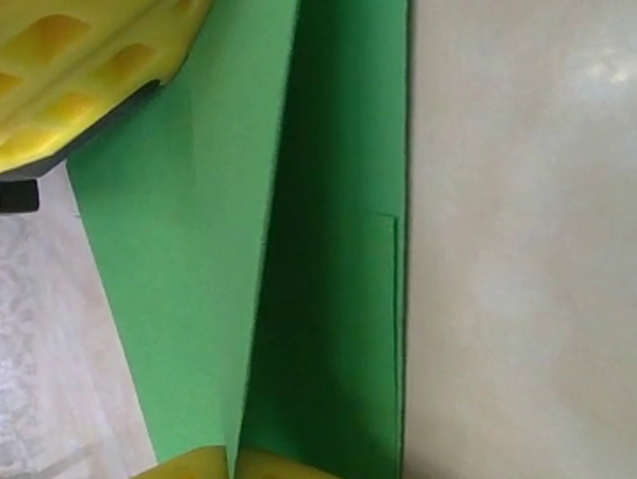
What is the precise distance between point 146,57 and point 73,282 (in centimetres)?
10.4

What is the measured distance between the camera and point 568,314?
64 mm

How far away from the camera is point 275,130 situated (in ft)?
0.279

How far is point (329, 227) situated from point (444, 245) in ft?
0.061

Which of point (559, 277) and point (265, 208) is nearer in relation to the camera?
point (559, 277)

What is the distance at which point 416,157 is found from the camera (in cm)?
7.6

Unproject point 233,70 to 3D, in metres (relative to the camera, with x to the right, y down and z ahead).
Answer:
(-0.012, -0.023, 0.094)

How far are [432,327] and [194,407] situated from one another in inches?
2.52

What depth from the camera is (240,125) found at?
0.093 metres

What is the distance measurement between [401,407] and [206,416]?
51 millimetres

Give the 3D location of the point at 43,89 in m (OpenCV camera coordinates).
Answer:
(-0.040, -0.022, 0.096)

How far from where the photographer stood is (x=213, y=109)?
9.9 cm

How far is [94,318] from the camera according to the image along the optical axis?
6.95 inches

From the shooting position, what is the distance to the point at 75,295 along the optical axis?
0.626 feet

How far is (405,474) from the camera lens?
0.276 feet

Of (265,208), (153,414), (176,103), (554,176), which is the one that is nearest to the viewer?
(554,176)

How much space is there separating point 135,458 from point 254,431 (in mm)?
65

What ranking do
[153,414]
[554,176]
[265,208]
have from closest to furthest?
[554,176], [265,208], [153,414]

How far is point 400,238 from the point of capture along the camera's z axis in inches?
3.13

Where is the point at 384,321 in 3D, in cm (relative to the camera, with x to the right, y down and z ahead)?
(0.7, 0.9, 8.3)

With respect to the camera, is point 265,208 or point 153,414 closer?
point 265,208

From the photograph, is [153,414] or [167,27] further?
[153,414]

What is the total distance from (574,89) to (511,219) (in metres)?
0.013
